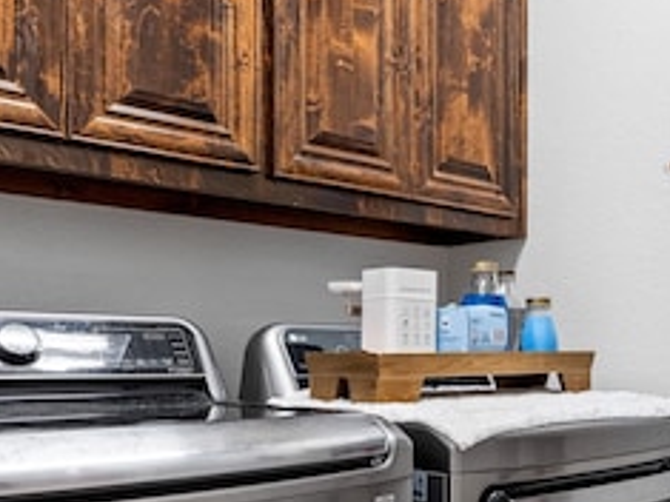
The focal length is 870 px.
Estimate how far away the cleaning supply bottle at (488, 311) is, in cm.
184.0
